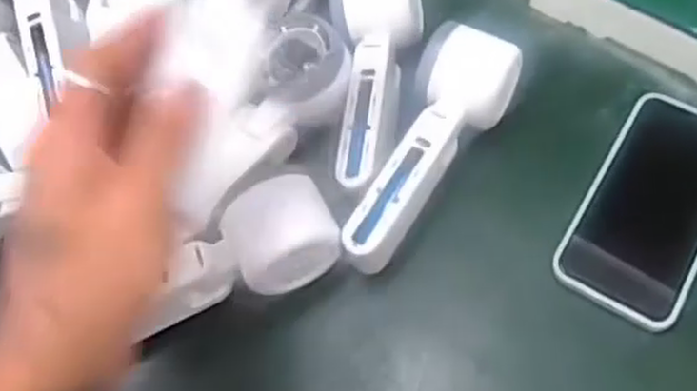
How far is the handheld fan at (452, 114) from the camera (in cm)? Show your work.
Endpoints: (483, 31), (371, 275)
Actual size ≈ 16.3 cm
Size in pixels = √((483 - 371)² + (275 - 31)²) = 268 px
Focal length ≈ 740 px
Distance = focal length × actual size / size in pixels = 740 × 16.3 / 268 = 45.0 cm
